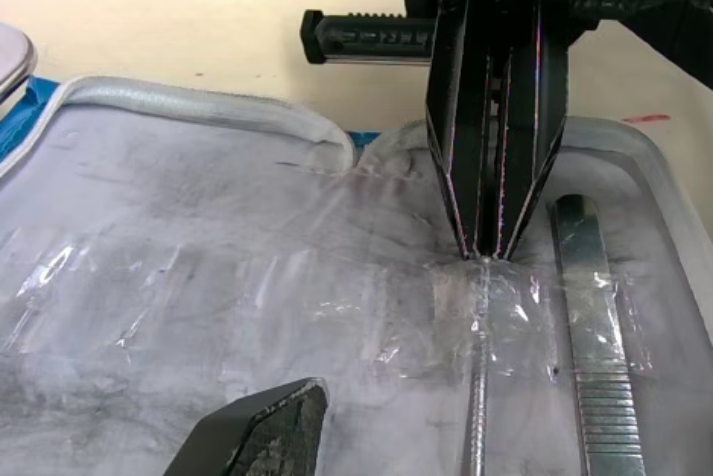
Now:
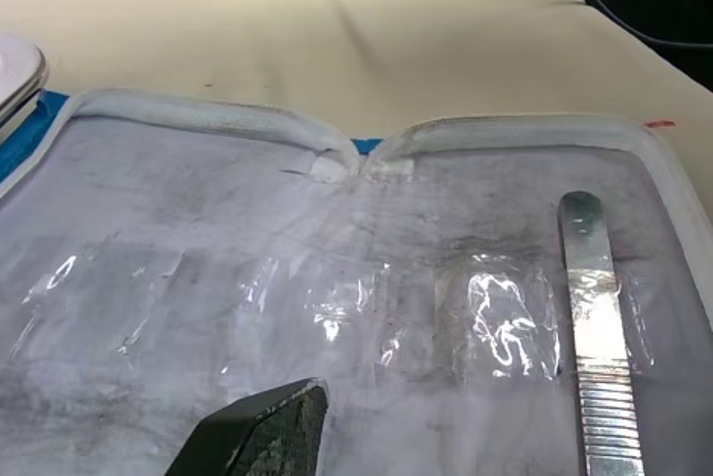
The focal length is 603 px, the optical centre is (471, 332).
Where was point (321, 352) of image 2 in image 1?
[320, 348]
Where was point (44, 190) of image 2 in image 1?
[36, 181]
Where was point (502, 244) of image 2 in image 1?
moved
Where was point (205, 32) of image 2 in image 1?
[197, 20]
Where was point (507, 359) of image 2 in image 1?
moved
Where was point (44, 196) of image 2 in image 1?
[36, 187]
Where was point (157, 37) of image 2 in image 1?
[147, 24]
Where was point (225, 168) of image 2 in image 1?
[220, 159]
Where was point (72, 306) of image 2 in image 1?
[66, 299]
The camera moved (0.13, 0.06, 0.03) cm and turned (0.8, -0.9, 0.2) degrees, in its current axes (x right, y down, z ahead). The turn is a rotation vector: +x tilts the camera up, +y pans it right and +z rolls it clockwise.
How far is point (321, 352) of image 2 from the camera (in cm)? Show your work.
In image 1: (320, 348)
Lens distortion: small
With the camera's turn undone = (320, 348) rotated by (-0.8, 0.9, -0.2) degrees = (330, 357)
Parallax in x = 330 - 321 = 9 px, too small to triangulate
Estimated depth ≈ 11.2 cm
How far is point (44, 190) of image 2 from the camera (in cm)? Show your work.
In image 1: (36, 181)
Lens distortion: too large to triangulate
Estimated depth ≈ 14.8 cm
